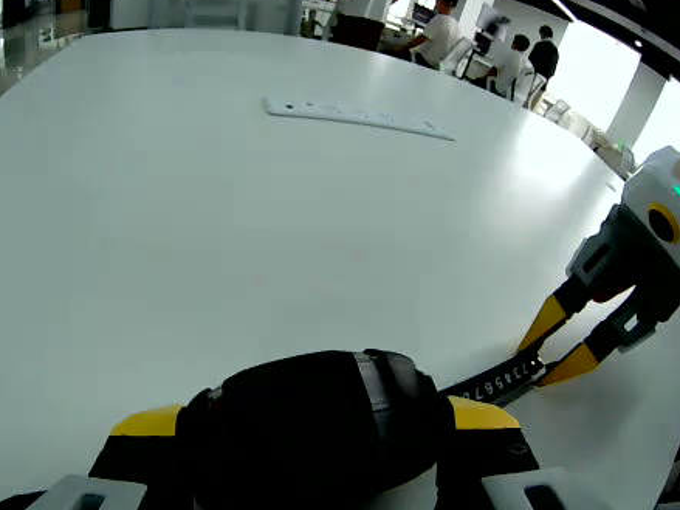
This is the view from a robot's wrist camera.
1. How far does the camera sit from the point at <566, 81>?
359.7 centimeters
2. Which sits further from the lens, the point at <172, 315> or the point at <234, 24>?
the point at <234, 24>
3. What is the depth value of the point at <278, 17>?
82.7 centimeters
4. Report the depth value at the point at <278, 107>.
33.8 centimeters
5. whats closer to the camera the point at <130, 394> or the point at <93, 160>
the point at <130, 394>
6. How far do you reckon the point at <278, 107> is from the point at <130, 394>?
31.8 centimeters
